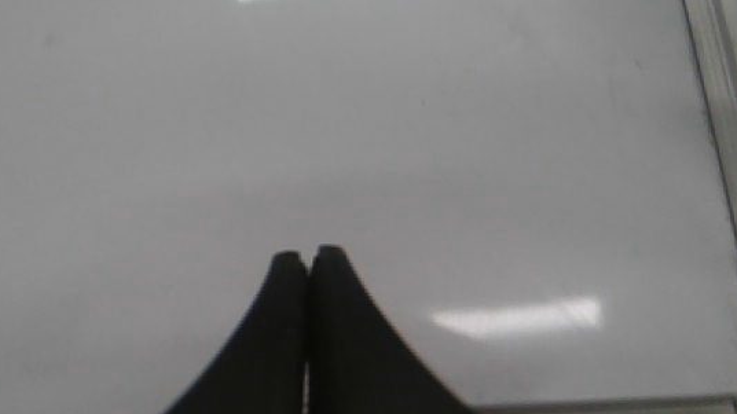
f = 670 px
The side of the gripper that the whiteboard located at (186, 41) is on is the left.
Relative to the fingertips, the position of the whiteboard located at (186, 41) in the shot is higher.
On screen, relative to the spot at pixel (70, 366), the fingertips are higher.
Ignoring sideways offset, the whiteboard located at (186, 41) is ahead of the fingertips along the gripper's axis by 0.16 m.
